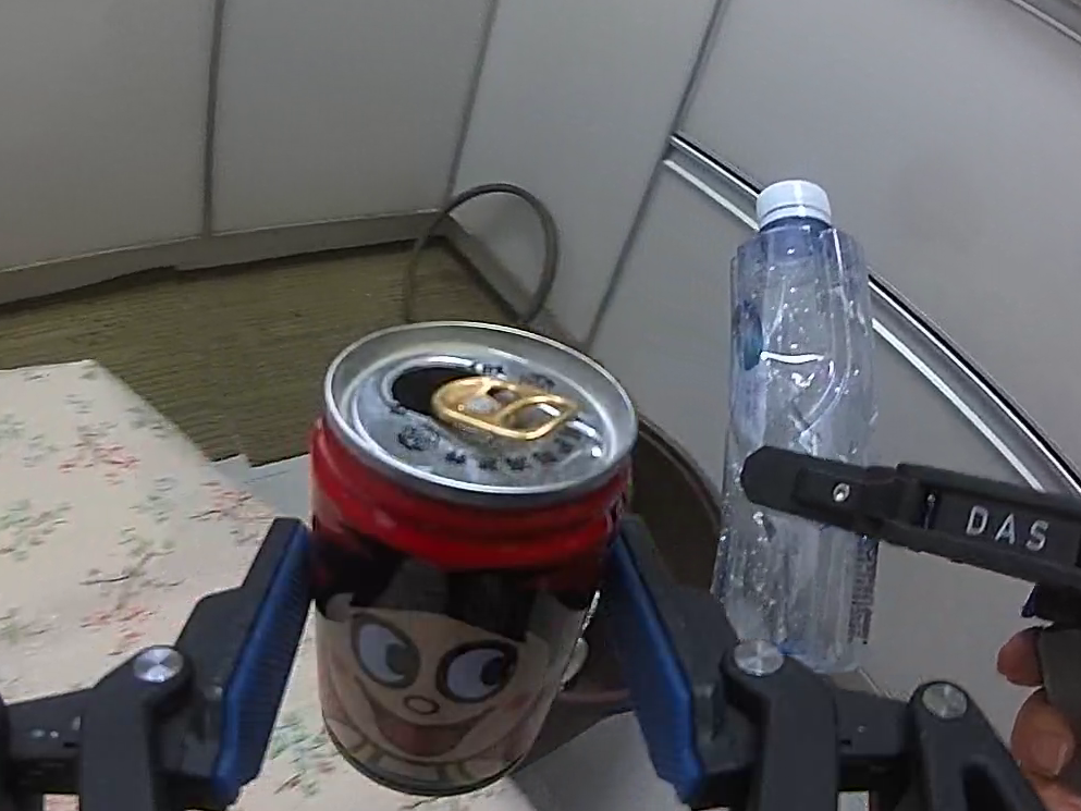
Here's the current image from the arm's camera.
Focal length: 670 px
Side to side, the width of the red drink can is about 2 inches.
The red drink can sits 4 inches from the camera.
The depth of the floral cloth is 14 inches.
